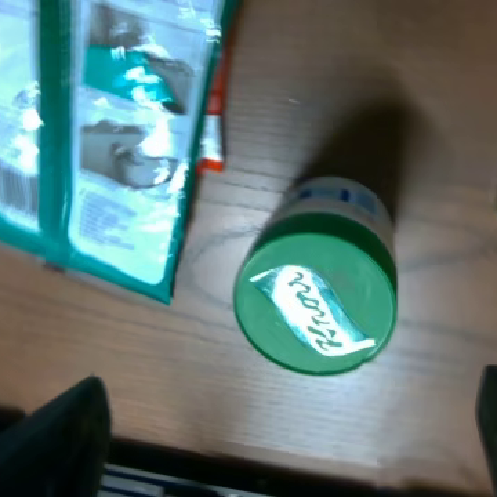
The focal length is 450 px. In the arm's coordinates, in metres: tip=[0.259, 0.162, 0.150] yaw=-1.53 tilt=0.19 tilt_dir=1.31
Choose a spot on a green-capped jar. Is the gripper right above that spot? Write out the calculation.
Green-capped jar: at (314, 290)
Going straight down, the gripper lands at: (323, 269)
Error right in the image ≈ -0.003 m
Error up in the image ≈ -0.009 m
Image right, in the arm's axes = (cos(yaw), sin(yaw)) = (cos(-1.53), sin(-1.53)) = (0.041, -0.999)
Image up, in the arm's axes = (-sin(yaw), cos(yaw)) = (0.999, 0.041)
Move = error right × image right + error up × image up = -0.003 × (0.041, -0.999) + (-0.009) × (0.999, 0.041) = (-0.009, 0.003) m
New position = tip + move = (0.259, 0.162) + (-0.009, 0.003) = (0.250, 0.165) m
Distance to move = √((-0.009)² + 0.003²) = 0.009 m
Lined up (within 0.02 m)? 0.009 < 0.02, so yes
